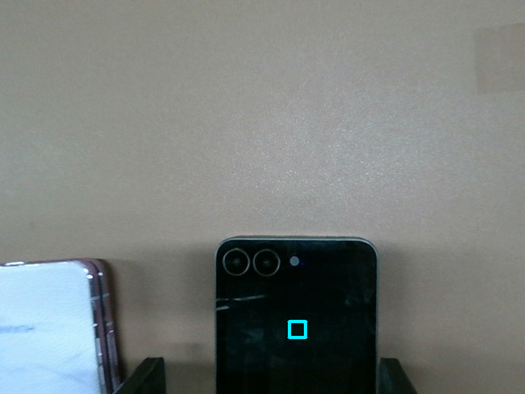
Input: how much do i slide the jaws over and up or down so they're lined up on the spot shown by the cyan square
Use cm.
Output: Right: 1.1 centimeters, up: 1.9 centimeters.
